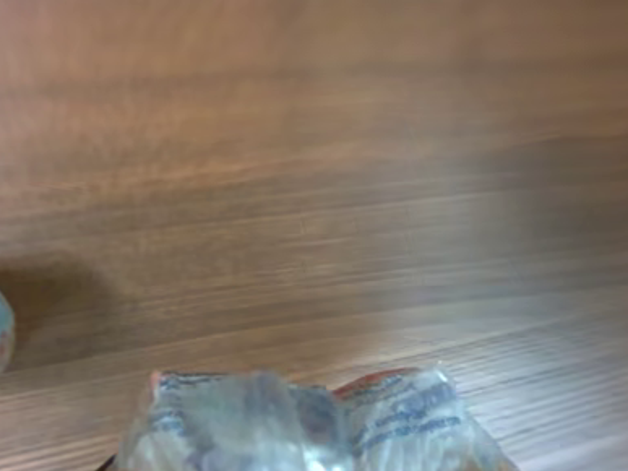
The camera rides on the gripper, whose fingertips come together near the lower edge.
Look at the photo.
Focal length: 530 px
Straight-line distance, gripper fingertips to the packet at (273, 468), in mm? 27 mm
